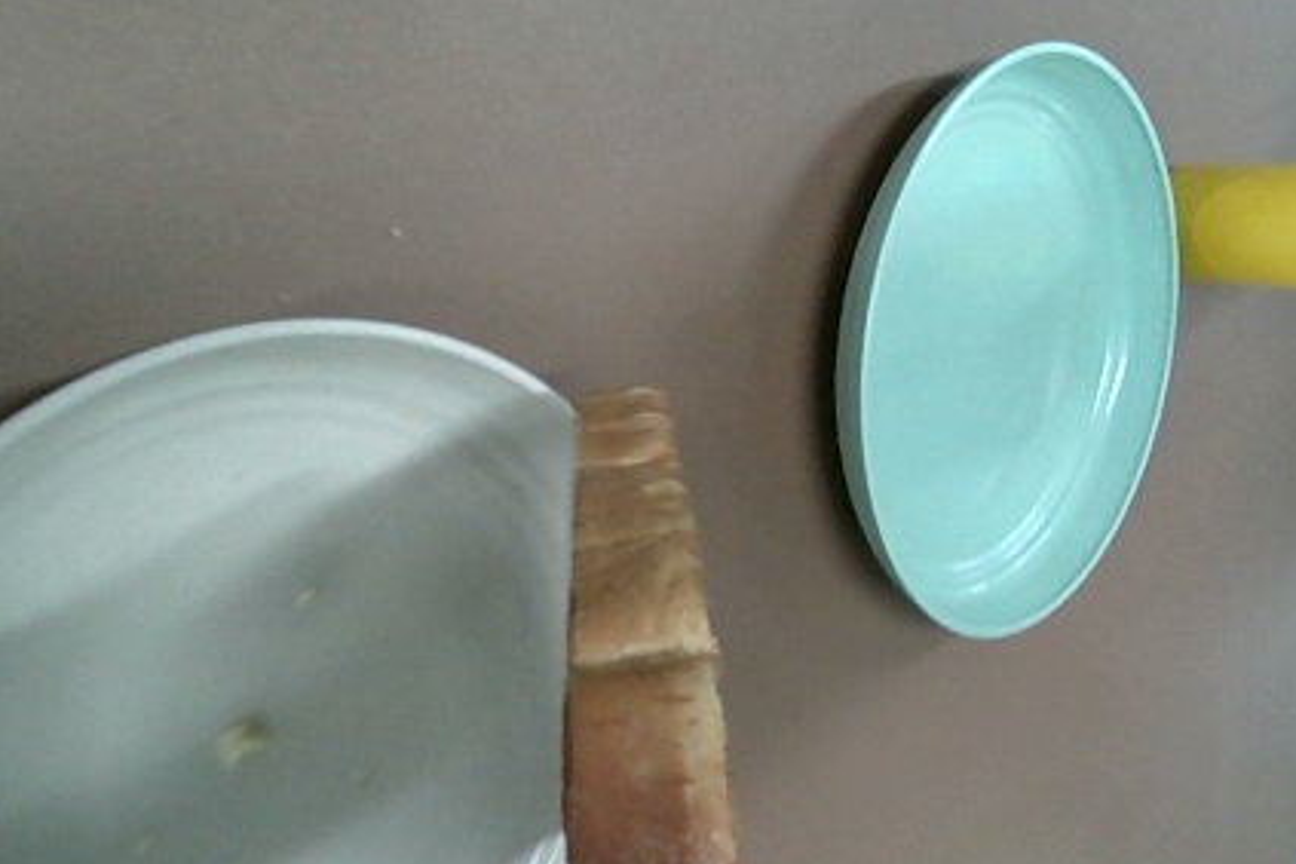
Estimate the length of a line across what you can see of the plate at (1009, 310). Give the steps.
Real span ~ 19.5 cm
Edge pixels: (977, 636), (1036, 45)
Span in the image = sqrt((1036 - 977)**2 + (636 - 45)**2) = 594 px
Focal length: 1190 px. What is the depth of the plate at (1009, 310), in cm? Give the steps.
Distance = focal length * real span / span in the image = 1190 * 19.5 / 594 = 39.1 cm
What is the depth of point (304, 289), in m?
0.247
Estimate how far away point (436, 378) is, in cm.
25.9
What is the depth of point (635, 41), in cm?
29.3
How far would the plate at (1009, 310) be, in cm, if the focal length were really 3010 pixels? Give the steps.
Distance = focal length * real span / span in the image = 3010 * 19.5 / 594 = 98.8 cm
